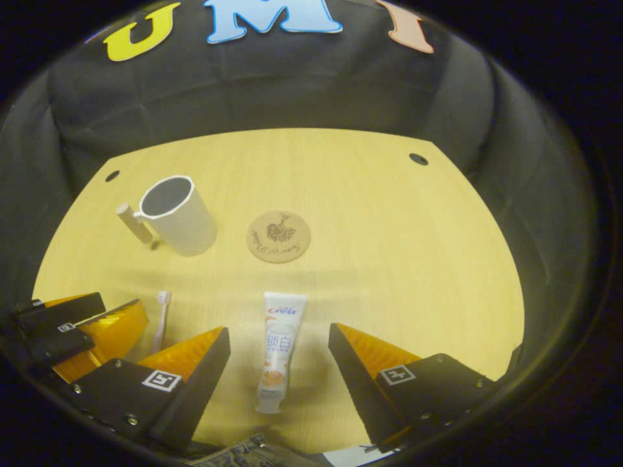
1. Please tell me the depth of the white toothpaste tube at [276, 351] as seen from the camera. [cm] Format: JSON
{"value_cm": 17}
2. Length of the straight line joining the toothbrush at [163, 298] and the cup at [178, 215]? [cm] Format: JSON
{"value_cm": 13}
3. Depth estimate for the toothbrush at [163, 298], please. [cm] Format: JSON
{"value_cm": 20}
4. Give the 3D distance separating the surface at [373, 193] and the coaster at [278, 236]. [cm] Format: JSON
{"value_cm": 20}
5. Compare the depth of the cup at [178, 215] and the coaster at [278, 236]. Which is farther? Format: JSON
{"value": "coaster"}
